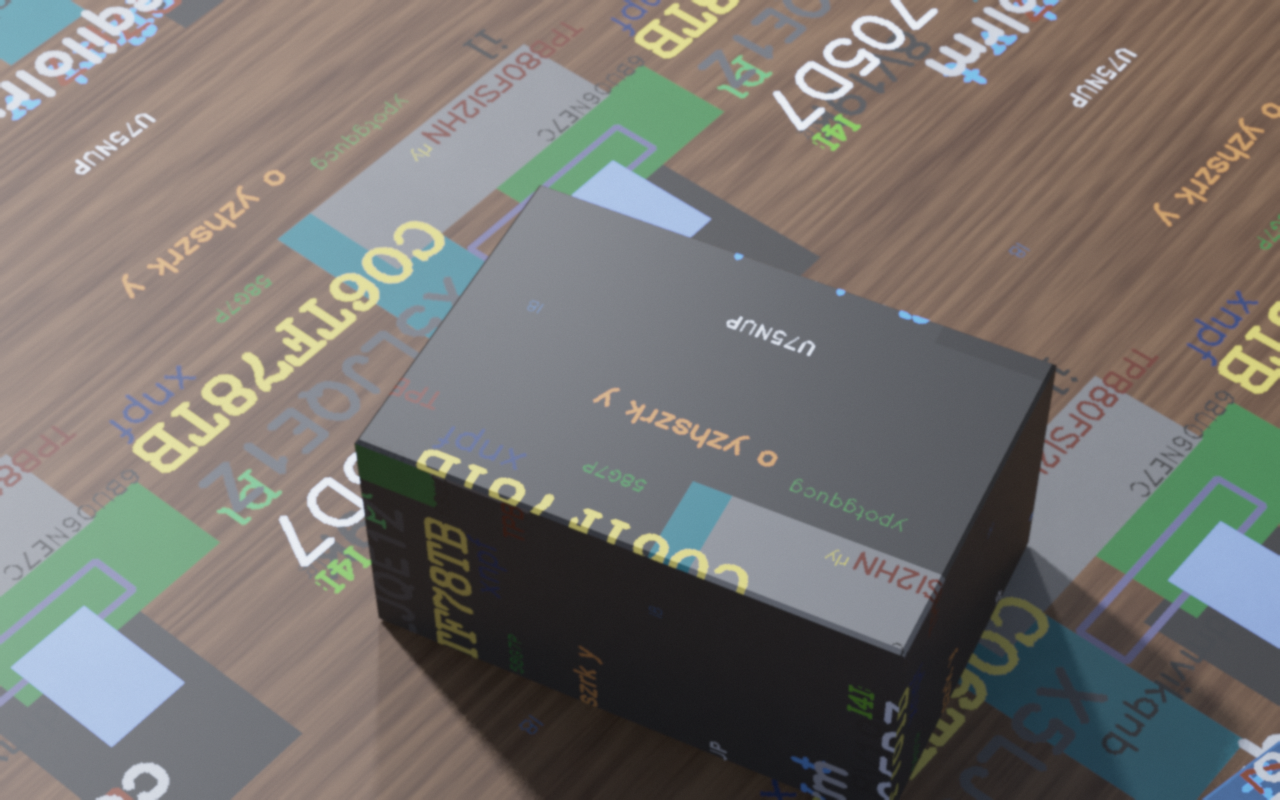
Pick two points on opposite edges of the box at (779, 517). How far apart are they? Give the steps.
Physical size ≈ 13.1 cm
Opposite edges: (409, 366), (996, 605)
Size in pixels = √((996 − 409)² + (605 − 366)²) = 634 px
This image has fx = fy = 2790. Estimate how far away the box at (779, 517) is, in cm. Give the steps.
Distance = focal length × physical size ÷ size in pixels = 2790 × 13.1 ÷ 634 = 57.6 cm
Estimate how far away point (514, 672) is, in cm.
57.8
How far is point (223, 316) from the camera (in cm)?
64.4
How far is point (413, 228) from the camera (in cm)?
66.2
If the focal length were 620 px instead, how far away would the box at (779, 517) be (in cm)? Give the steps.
Distance = focal length × physical size ÷ size in pixels = 620 × 13.1 ÷ 634 = 12.8 cm
